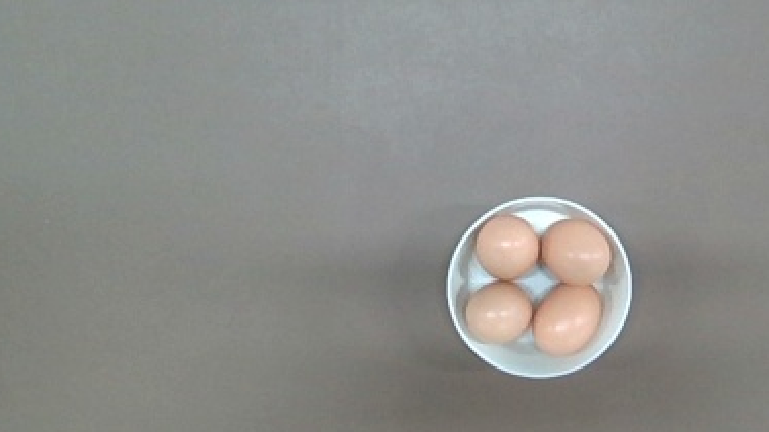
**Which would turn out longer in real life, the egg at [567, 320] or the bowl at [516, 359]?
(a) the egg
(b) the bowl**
(b)

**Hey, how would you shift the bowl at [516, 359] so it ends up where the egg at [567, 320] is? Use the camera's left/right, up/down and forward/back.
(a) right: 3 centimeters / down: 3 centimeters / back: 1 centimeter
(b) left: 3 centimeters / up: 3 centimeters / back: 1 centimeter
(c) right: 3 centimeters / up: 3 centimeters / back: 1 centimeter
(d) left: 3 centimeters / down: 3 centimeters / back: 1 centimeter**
(c)

